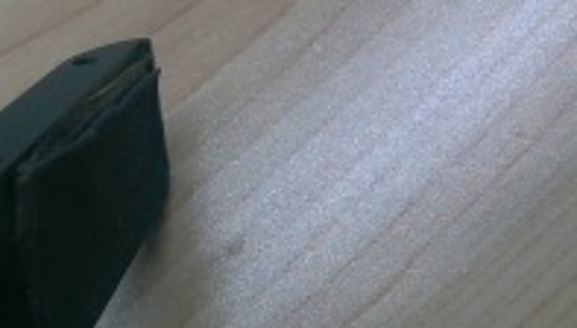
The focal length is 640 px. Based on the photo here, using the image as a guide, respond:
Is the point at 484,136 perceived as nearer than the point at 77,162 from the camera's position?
No

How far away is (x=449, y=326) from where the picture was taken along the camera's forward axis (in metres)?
0.093

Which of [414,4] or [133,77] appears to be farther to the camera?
[414,4]

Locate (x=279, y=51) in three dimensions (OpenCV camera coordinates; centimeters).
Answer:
(-0.1, -2.0, 11.0)

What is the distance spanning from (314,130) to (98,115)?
0.125ft

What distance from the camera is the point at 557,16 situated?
0.107 m

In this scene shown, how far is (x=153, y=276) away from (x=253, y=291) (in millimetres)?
15

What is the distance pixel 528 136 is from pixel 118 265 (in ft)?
0.212

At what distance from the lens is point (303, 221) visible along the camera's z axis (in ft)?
0.331

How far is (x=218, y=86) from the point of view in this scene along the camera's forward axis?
0.359 ft

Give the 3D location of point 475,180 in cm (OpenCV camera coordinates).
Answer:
(3.0, 0.3, 9.9)

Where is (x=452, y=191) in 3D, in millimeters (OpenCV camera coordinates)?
(26, 4, 99)

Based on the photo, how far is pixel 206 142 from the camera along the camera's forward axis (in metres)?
0.107

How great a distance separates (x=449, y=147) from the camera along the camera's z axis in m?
0.102

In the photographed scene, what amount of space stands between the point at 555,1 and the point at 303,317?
7.0 centimetres

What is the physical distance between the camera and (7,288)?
0.224 ft

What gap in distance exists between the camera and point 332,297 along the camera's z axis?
9.7 centimetres

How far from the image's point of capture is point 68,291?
0.243ft

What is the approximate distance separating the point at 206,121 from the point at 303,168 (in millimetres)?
18

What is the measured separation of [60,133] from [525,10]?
0.079 metres
